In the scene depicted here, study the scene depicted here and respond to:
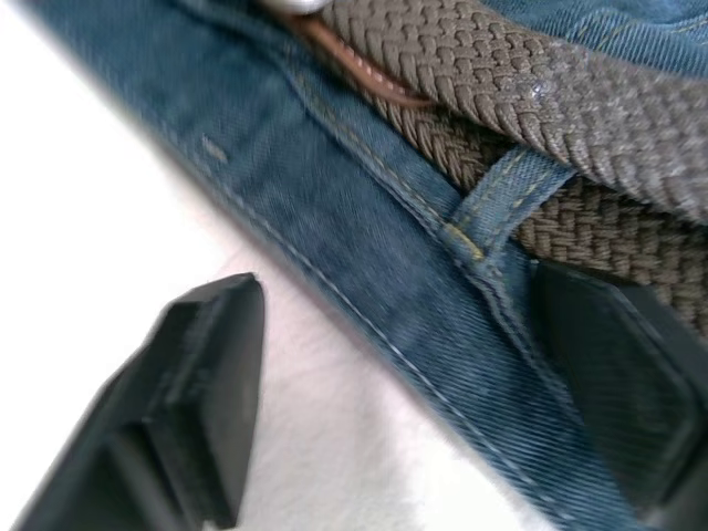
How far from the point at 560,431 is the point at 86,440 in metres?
0.09

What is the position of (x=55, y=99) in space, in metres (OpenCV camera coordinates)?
(-0.107, -0.058, 0.155)

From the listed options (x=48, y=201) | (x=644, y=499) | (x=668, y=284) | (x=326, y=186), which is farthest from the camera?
(x=48, y=201)

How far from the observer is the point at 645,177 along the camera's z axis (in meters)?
0.08

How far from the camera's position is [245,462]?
3.04 inches

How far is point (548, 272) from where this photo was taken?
9.0cm

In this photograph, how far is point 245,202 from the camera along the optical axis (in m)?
0.12

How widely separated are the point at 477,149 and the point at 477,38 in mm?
25

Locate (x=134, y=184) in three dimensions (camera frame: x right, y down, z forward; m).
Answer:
(-0.071, -0.025, 0.141)

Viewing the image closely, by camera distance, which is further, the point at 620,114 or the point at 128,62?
the point at 128,62

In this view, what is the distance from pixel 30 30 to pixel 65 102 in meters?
0.04

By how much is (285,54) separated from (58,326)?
102 millimetres

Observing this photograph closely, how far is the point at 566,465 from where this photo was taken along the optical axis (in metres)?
0.09

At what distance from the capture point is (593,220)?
0.10 meters

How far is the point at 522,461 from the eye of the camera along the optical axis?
94 millimetres

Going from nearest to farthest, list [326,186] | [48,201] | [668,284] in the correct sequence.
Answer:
1. [668,284]
2. [326,186]
3. [48,201]

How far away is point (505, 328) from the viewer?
9.9cm

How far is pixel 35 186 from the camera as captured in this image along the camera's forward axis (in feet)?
0.47

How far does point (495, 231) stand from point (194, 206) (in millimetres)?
90

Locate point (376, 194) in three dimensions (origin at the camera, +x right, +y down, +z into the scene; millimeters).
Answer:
(6, -17, 111)

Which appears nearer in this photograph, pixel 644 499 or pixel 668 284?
pixel 644 499

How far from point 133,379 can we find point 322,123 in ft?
0.27

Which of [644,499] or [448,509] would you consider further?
[448,509]
